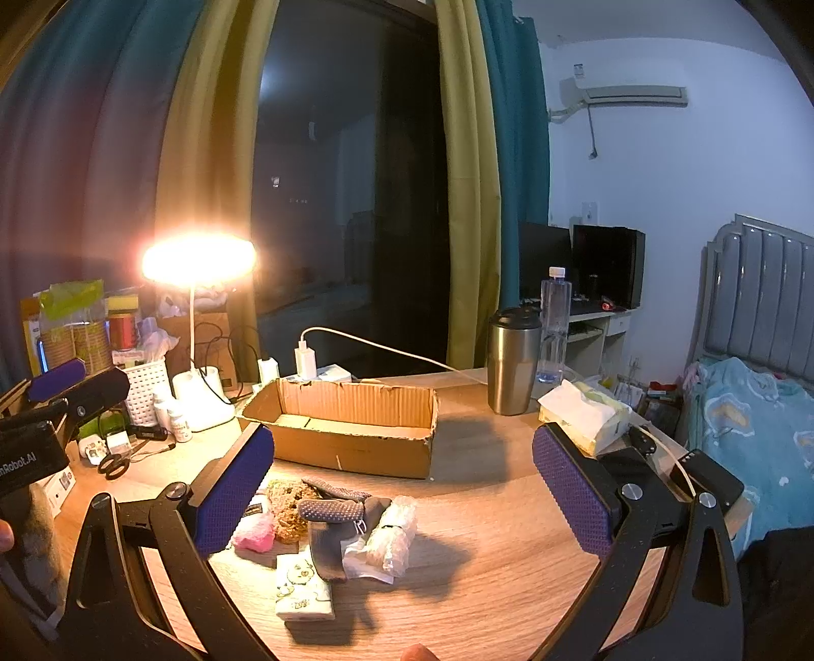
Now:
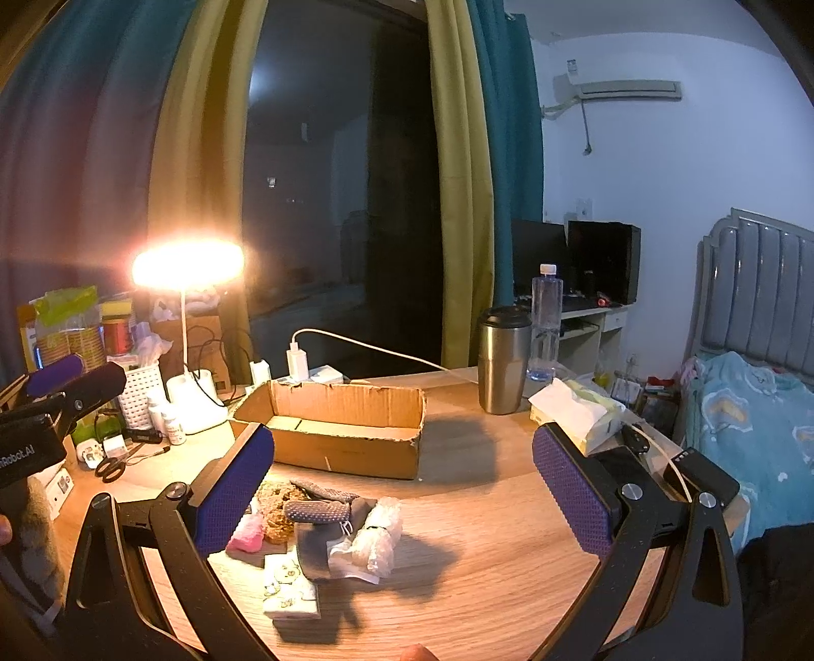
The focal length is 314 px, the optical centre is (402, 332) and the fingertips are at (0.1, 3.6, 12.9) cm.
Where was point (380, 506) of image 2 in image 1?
[395, 505]
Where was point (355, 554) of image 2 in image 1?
[370, 553]
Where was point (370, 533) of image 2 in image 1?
[386, 532]
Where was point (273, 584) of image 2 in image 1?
[286, 585]
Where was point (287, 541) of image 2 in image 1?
[299, 540]
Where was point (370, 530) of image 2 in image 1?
[385, 529]
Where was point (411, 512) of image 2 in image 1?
[425, 512]
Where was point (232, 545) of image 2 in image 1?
[242, 545]
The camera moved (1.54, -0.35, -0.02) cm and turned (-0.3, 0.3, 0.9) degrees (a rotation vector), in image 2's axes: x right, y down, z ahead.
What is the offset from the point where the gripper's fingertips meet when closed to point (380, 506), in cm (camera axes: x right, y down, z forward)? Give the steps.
Match in image 1: (395, 505)
Lens distortion: too large to triangulate
Estimated depth ~ 26.2 cm
Right of the camera ~ -2.1 cm
Down from the camera ~ 16.3 cm
Offset = (right, down, depth) - fingertips = (-2.1, 16.3, 26.2) - (0.1, 3.6, 12.9) = (-2.2, 12.7, 13.3) cm
If I closed now, would that point be between the fingertips? no
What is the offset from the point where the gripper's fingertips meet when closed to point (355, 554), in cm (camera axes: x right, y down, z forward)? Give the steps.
Match in image 1: (370, 553)
Lens distortion: too large to triangulate
Estimated depth ~ 22.1 cm
Right of the camera ~ -4.1 cm
Down from the camera ~ 19.3 cm
Offset = (right, down, depth) - fingertips = (-4.1, 19.3, 22.1) - (0.1, 3.6, 12.9) = (-4.2, 15.7, 9.2) cm
If I closed now, would that point be between the fingertips? no
